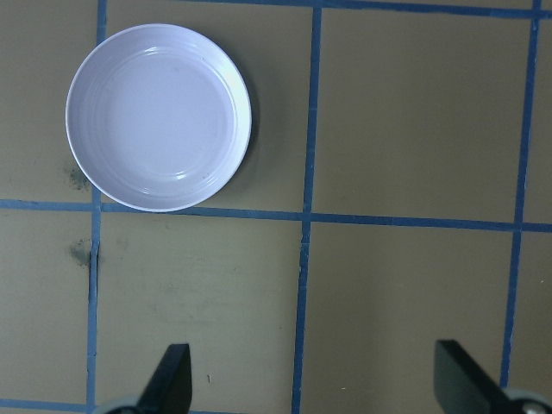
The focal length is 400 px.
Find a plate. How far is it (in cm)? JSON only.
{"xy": [158, 109], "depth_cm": 44.7}
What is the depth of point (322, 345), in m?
0.460
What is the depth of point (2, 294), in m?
0.460
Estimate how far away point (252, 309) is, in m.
0.459
